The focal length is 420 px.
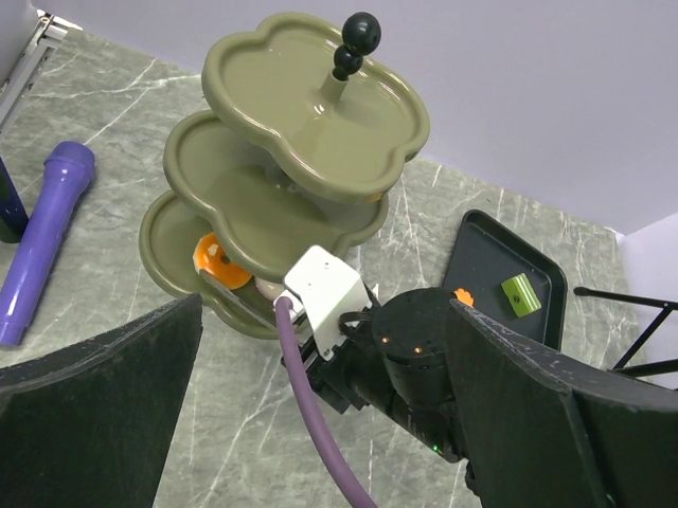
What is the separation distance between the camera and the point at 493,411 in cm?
10.0

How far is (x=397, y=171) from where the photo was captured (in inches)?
13.48

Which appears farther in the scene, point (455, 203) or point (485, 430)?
point (455, 203)

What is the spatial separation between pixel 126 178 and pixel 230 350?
10.16 inches

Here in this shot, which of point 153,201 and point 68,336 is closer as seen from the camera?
point 68,336

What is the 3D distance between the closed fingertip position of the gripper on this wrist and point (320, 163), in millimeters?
188

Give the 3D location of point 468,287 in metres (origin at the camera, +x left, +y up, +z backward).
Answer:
(-0.218, -0.051, -0.687)

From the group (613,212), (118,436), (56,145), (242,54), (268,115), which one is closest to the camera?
(118,436)

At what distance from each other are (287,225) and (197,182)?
97 mm

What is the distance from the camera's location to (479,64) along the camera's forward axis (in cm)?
60.3

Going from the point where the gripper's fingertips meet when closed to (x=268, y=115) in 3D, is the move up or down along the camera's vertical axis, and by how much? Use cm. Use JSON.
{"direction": "up", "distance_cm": 12.5}

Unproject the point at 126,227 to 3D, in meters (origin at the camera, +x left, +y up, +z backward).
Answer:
(0.257, 0.036, -0.503)

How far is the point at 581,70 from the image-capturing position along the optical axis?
599 mm

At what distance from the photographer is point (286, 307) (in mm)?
283

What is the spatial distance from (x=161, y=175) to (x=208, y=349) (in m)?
0.24

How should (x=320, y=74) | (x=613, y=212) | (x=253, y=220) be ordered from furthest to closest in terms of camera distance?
(x=613, y=212)
(x=253, y=220)
(x=320, y=74)

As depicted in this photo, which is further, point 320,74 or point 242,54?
point 320,74

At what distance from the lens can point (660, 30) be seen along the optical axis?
0.54 metres

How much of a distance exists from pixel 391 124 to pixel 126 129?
1.240 ft

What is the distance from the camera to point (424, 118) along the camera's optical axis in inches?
15.46

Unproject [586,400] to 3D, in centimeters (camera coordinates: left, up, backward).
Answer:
(-3.8, -2.2, -6.3)

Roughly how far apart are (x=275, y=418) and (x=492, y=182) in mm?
614

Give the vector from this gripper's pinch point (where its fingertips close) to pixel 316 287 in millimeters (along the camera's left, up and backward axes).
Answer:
(9, -4, -150)

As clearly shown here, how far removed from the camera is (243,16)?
0.57m

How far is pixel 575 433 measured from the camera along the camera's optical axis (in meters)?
0.07

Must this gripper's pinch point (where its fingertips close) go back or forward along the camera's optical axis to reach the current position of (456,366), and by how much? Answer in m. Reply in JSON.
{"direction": "back", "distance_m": 0.018}

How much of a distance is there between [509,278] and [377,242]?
0.26 m
